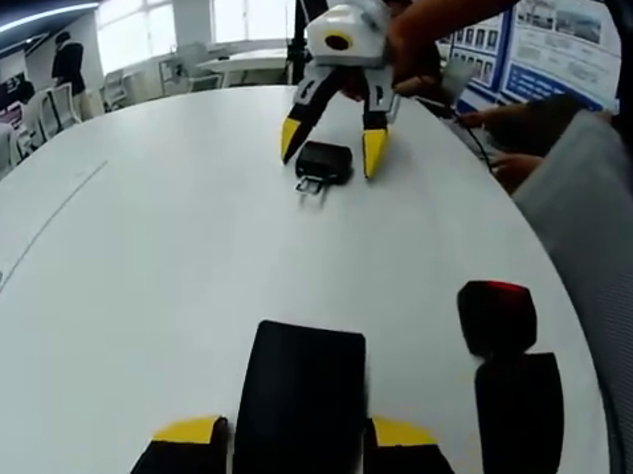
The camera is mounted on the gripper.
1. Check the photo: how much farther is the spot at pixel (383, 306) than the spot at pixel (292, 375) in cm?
Approx. 7.2cm.
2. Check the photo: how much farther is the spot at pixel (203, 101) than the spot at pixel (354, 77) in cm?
Approx. 28.0cm.
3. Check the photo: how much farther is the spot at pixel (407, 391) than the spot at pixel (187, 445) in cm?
Approx. 6.5cm.
